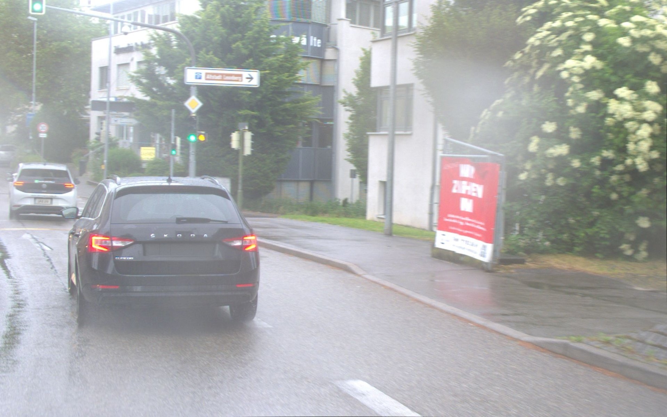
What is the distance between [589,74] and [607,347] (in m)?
11.2

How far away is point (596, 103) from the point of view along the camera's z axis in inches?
791

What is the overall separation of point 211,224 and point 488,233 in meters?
8.56

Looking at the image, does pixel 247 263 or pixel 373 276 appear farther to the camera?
pixel 373 276

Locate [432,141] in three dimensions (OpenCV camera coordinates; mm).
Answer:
(2917, -1804, 34253)

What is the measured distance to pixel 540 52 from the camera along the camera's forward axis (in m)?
21.8

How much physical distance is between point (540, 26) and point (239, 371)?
50.8 ft

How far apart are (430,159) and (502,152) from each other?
12.8m

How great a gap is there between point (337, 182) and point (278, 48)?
1099 centimetres

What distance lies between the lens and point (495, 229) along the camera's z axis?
713 inches

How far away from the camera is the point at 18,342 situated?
405 inches

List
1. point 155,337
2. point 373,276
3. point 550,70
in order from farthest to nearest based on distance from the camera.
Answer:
point 550,70 → point 373,276 → point 155,337

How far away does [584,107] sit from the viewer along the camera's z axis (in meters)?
20.3

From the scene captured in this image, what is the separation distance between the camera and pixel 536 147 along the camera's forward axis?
20951 mm

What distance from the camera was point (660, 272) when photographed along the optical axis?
63.6ft

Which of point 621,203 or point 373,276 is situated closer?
point 373,276

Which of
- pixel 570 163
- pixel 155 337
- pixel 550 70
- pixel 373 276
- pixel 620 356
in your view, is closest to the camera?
pixel 620 356

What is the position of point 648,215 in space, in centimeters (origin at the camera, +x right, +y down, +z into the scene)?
(553, 20, 2073)

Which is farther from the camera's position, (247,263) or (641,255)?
(641,255)

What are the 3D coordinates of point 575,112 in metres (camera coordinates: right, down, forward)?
(4.41, -1.65, 21.55)

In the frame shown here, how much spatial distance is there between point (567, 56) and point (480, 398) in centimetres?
1389

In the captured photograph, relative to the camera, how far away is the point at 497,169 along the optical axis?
59.5 feet

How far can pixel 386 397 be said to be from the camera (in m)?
8.29
